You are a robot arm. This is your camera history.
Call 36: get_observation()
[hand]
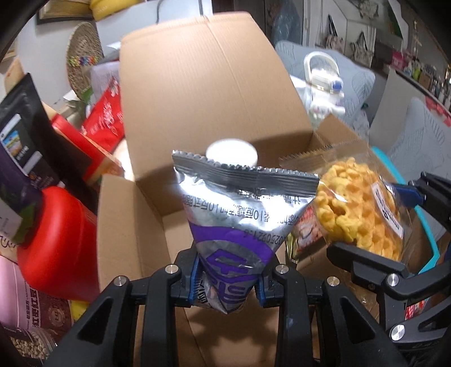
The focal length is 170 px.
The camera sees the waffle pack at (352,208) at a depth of 3.0 in.
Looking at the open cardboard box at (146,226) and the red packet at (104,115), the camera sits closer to the open cardboard box.
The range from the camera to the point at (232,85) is 7.2 in.
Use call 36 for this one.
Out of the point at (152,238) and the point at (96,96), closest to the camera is the point at (152,238).
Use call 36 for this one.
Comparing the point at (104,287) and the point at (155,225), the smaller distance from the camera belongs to the point at (104,287).
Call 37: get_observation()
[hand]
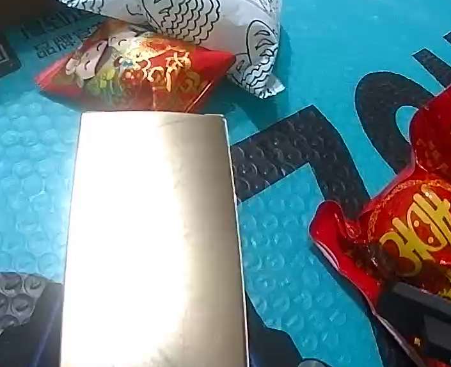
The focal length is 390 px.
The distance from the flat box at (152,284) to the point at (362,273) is 3.3 in.
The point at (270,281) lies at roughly 5.4 in from the camera.
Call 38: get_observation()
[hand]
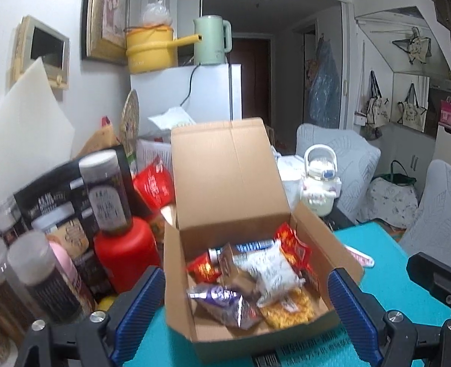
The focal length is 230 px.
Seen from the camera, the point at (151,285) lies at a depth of 3.9 in.
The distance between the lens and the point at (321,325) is 10.6 in.
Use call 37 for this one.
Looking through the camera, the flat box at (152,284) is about 3.6 in away.
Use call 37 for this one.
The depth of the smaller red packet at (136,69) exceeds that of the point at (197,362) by 2.0 in.
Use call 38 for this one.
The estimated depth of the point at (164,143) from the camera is 23.3 in.
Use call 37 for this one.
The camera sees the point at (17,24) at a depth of 7.0 in.
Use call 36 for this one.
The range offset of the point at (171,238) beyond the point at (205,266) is 5.6 in.
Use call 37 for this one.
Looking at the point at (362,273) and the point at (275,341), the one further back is the point at (362,273).
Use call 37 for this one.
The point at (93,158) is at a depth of 4.2 in.
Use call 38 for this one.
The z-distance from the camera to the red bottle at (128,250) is 11.9 in.
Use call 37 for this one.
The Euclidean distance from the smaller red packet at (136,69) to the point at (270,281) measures 3.6 in.
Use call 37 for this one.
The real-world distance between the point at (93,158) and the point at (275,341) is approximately 2.7 in.
